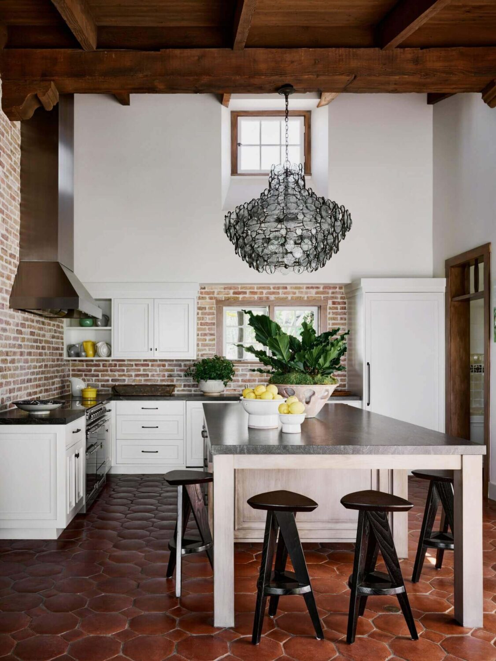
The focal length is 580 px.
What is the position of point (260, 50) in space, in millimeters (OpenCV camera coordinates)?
(102, -2200, 4531)

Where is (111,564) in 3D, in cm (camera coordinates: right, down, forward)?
(-91, 156, 384)

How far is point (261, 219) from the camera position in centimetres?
441

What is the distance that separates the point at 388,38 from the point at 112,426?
4.88 meters

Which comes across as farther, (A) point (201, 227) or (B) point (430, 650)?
(A) point (201, 227)

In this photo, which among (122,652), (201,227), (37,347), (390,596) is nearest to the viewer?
(122,652)

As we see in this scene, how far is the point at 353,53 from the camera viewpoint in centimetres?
454

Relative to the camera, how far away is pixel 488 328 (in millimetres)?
5652

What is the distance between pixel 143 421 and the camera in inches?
266

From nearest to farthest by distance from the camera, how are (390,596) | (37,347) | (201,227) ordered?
(390,596) → (37,347) → (201,227)

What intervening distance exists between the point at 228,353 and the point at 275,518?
4.76 metres

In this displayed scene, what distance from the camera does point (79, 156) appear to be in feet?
23.6

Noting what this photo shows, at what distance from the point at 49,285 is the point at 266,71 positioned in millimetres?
2719

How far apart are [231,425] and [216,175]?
4373 mm

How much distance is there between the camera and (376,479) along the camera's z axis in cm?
402

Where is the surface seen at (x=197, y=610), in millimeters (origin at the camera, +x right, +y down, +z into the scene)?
(-276, 1516, 3121)

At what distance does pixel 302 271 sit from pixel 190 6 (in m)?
2.14

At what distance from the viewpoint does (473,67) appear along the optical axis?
4582 millimetres

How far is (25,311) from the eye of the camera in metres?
5.63

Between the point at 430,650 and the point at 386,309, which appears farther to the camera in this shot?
the point at 386,309

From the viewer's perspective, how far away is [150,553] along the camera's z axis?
4.05m

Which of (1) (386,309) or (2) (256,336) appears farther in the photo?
(1) (386,309)

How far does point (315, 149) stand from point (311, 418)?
474cm
